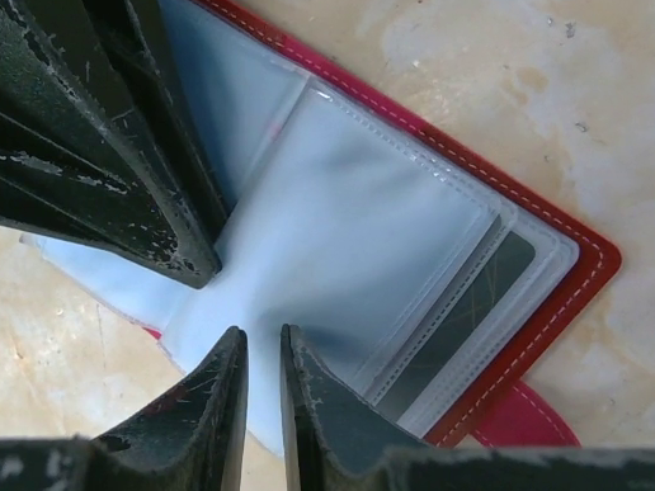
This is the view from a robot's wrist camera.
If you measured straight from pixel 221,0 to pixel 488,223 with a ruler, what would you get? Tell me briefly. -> Roughly 9.4 cm.
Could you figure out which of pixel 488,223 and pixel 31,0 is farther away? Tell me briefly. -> Pixel 488,223 is more distant.
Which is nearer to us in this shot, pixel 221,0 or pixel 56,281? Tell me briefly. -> Pretty sure it's pixel 221,0.
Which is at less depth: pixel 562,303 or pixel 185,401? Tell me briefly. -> Pixel 185,401, I think.
